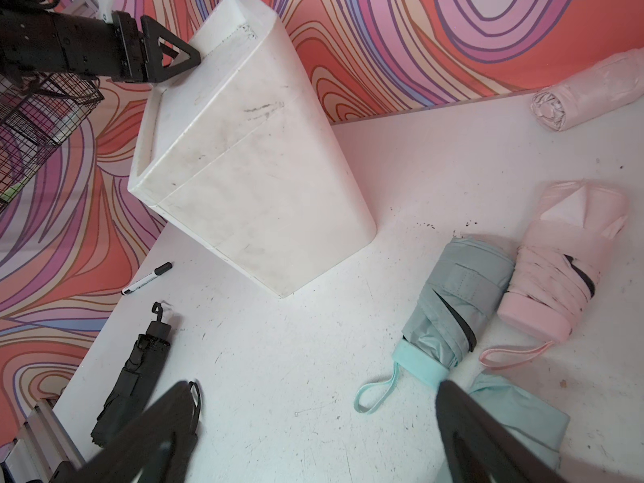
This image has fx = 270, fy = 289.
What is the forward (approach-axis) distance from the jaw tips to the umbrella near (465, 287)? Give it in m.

0.17

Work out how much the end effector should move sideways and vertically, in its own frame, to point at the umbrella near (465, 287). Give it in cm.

right: 15 and down: 8

